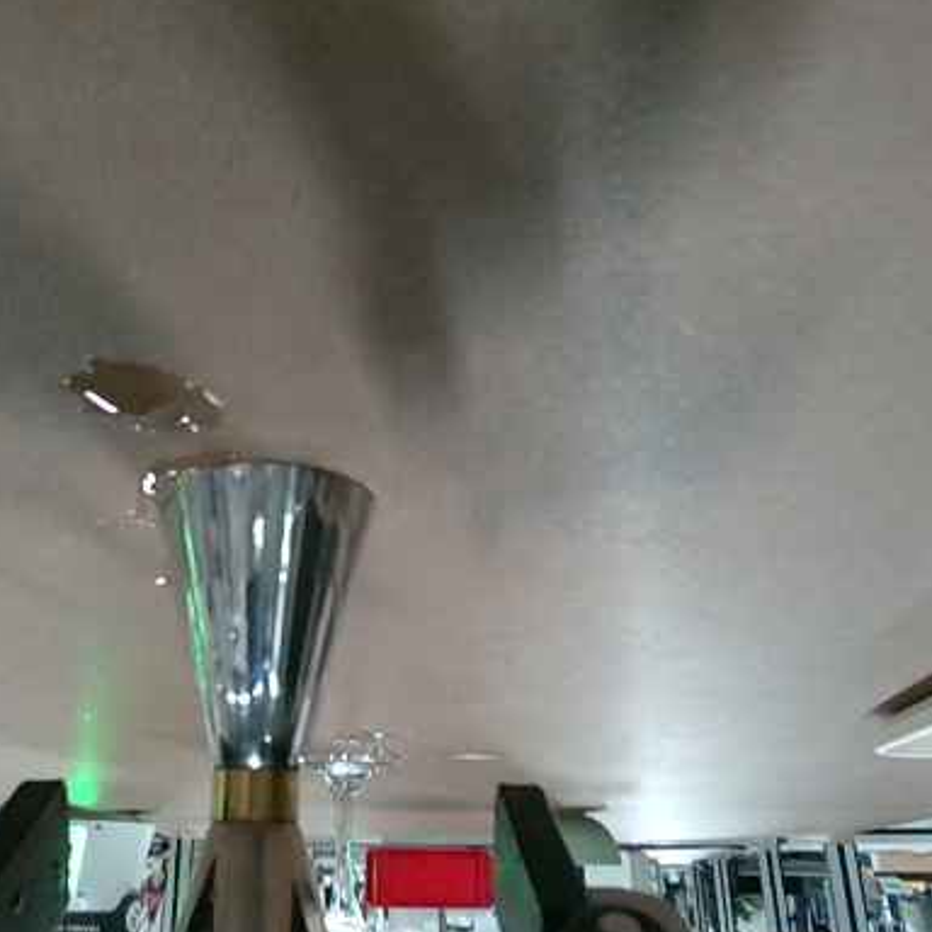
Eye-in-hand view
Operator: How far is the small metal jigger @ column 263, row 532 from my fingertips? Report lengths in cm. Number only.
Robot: 5.7
